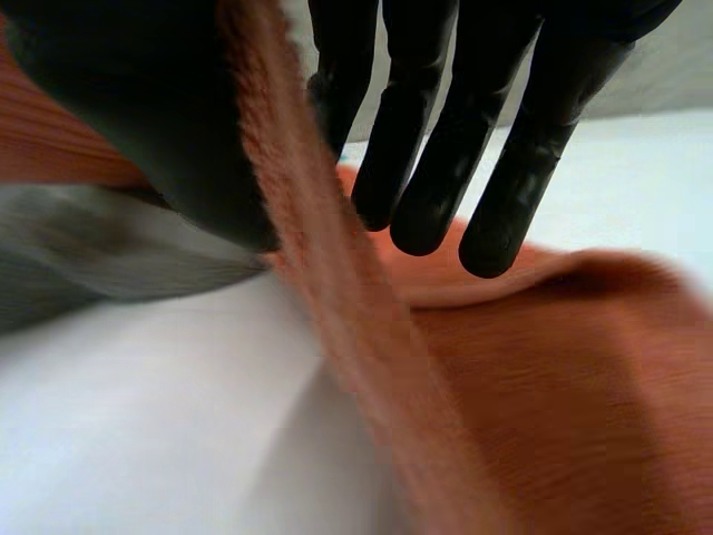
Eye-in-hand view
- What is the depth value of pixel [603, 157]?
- Roughly 40.1 cm.
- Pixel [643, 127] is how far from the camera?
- Somewhere near 50.6 cm.
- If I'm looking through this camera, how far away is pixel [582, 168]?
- 37.5 cm, roughly.
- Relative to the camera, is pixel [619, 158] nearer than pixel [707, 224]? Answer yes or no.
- no
